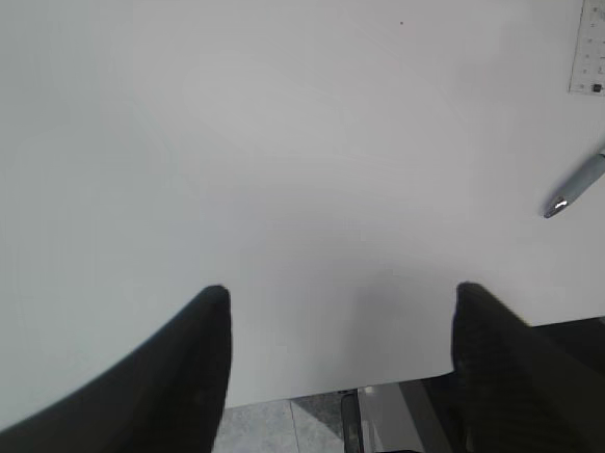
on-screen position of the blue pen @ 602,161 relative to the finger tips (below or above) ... above
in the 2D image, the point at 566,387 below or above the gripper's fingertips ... below
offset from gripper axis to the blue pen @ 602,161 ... right: 0.176 m, then down: 0.035 m
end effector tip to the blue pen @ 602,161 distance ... 0.290 m
